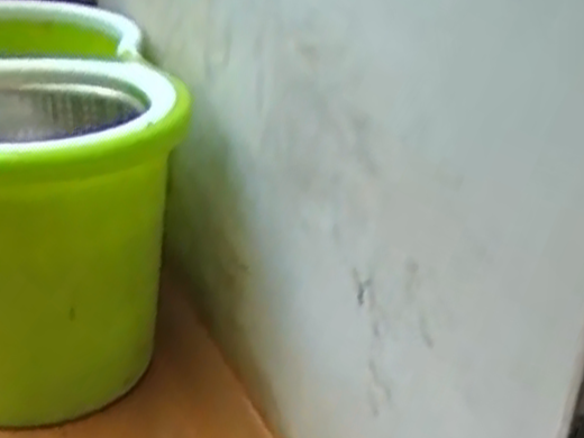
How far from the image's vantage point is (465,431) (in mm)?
436

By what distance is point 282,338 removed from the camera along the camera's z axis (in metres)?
0.639

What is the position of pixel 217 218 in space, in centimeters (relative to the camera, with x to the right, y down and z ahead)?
(-6.1, 0.0, 72.5)

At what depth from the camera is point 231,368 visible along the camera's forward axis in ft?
2.397

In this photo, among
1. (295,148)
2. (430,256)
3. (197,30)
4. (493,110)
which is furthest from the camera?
(197,30)

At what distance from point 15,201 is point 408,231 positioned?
28.4 cm

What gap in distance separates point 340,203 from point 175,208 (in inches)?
12.73

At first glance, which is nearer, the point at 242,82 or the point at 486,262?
the point at 486,262

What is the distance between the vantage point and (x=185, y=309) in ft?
2.722

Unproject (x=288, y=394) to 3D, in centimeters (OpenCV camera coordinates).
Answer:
(-0.3, 12.6, 64.4)

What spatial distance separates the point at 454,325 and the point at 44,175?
0.298m

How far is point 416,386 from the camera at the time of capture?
47.6cm

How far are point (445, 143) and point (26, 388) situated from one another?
396mm

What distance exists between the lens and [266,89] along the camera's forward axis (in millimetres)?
585

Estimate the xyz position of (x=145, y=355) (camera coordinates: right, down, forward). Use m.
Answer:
(-0.119, 0.110, 0.725)

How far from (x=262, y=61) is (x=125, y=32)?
0.865ft

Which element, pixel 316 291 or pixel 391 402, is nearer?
pixel 391 402

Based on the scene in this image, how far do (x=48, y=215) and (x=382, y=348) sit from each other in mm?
250

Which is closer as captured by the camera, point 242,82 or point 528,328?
point 528,328

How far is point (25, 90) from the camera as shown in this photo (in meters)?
0.745

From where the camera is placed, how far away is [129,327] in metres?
0.684

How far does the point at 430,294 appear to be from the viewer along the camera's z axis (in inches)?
17.59

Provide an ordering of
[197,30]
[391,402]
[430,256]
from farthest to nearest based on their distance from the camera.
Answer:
[197,30] > [391,402] > [430,256]
